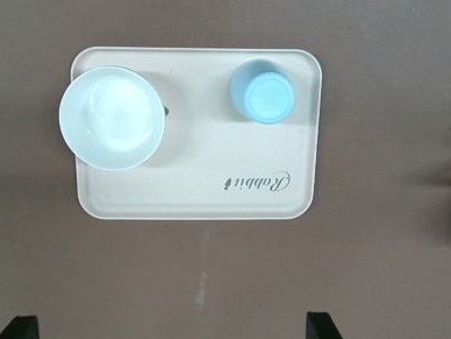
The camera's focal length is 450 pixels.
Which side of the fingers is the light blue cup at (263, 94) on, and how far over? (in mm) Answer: 71 millimeters right to line up with the light blue cup at (263, 94).
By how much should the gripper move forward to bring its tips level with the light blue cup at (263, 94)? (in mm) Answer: About 308 millimeters, forward only.
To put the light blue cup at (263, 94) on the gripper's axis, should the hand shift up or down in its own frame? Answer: For pointing at the light blue cup at (263, 94), the required vertical shift in the end effector's frame is up.
